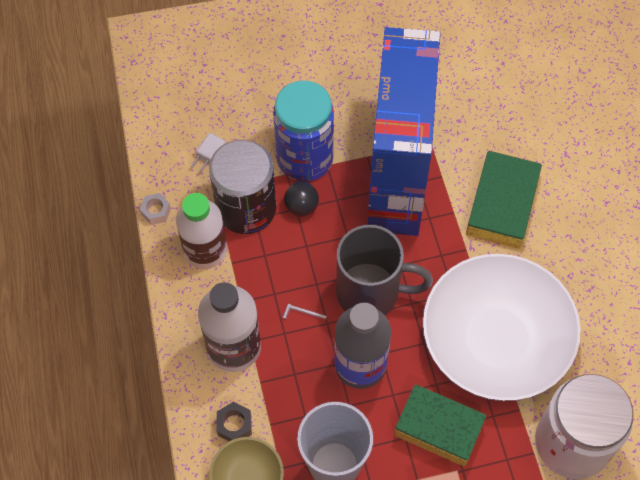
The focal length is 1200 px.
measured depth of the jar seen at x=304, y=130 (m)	1.38
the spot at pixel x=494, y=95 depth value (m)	1.54
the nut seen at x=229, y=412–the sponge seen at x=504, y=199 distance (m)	0.42
